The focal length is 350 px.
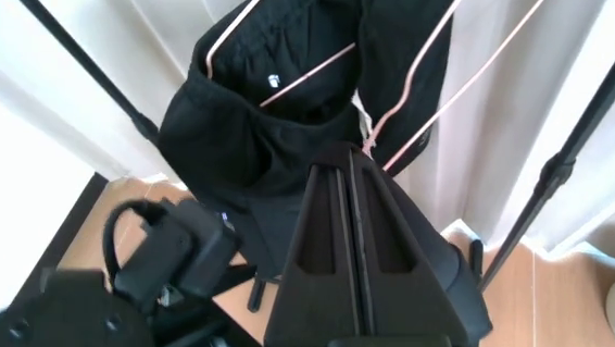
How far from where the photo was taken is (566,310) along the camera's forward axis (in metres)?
1.06

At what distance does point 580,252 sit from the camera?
1136 millimetres

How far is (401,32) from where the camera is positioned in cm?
45.6

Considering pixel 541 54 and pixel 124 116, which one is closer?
pixel 541 54

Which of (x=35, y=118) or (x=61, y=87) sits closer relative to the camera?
(x=61, y=87)

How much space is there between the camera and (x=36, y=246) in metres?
1.45

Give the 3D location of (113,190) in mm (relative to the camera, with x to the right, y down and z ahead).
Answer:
(-964, 87, 1770)

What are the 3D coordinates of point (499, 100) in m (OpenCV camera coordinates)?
(0.402, -0.152, 0.726)

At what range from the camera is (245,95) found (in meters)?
0.45

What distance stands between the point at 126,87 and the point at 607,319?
62.55 inches

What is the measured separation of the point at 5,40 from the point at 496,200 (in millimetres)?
1389

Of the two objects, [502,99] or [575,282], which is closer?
[502,99]

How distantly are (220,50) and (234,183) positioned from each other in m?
0.17

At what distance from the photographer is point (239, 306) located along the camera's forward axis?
131.5cm

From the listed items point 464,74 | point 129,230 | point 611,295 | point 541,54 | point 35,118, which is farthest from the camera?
point 129,230

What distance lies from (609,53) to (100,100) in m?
1.29

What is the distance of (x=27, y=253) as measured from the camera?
1.42 m

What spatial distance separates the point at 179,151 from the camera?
0.42 metres

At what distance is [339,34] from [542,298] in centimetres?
112.3

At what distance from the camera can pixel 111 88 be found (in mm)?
640

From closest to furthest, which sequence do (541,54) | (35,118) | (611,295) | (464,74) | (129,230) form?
(541,54) → (464,74) → (611,295) → (35,118) → (129,230)

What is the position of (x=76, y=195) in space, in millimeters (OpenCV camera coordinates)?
(-1017, 96, 1568)

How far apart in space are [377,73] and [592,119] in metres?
0.25
